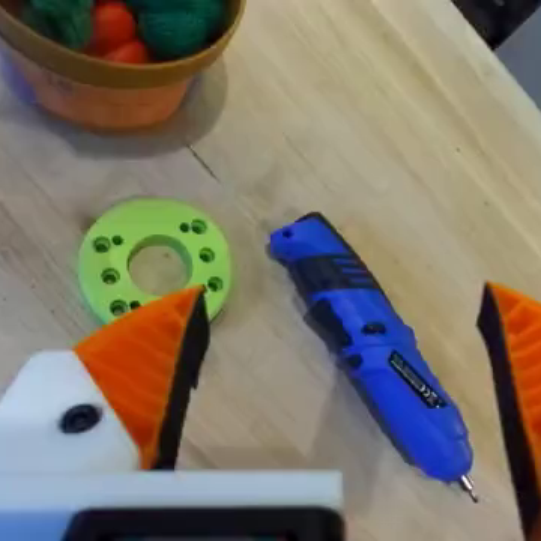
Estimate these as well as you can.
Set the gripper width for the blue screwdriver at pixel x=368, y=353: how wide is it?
5.2 cm
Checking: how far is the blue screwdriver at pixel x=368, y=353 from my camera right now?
35.4 cm
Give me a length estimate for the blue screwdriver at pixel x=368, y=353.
20.3 cm
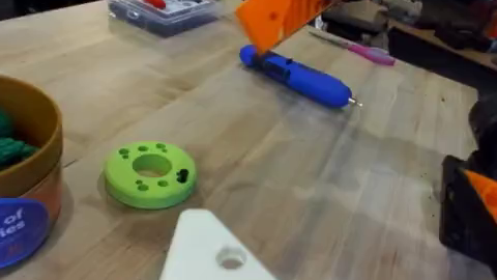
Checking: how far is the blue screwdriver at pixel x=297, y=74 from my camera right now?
61.3 cm
